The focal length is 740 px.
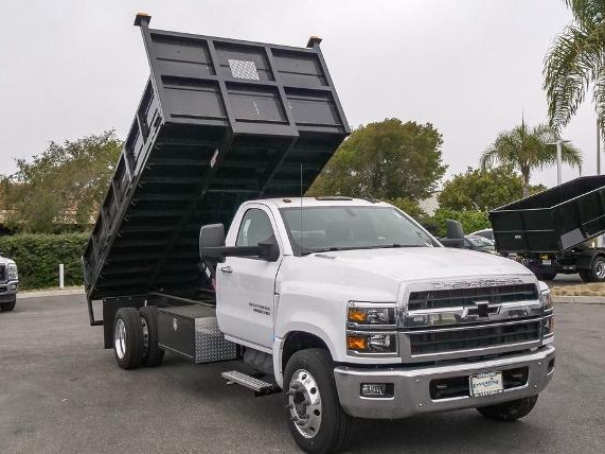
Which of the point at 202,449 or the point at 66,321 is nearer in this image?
the point at 202,449

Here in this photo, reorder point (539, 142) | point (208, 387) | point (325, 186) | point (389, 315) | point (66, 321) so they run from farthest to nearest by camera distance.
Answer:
point (325, 186) → point (539, 142) → point (66, 321) → point (208, 387) → point (389, 315)

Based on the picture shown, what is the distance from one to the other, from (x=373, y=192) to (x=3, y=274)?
37.4 meters

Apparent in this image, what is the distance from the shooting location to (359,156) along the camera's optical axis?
52.3 metres

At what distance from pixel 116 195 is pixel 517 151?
30055 mm

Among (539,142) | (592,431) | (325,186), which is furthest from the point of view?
(325,186)

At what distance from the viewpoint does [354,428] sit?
625 cm

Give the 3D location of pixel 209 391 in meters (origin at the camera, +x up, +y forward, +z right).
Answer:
(-1.78, 7.97, -1.00)

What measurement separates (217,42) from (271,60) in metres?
0.65

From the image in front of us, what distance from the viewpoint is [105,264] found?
31.4ft

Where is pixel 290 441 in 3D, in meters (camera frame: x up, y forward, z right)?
(-1.74, 5.99, -0.09)

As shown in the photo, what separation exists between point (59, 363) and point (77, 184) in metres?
21.2

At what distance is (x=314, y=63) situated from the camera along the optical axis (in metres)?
9.02

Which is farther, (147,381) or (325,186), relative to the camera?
(325,186)

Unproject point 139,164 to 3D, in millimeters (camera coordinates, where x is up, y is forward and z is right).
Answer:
(702, 8374, -1848)

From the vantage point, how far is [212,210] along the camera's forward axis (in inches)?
361

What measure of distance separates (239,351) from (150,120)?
8.86ft

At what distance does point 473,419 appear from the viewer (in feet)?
21.4

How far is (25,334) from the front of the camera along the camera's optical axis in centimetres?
1276

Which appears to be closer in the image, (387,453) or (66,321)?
(387,453)

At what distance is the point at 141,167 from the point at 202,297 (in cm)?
215

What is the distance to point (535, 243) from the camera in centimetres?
1919

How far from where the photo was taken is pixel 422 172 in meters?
52.8
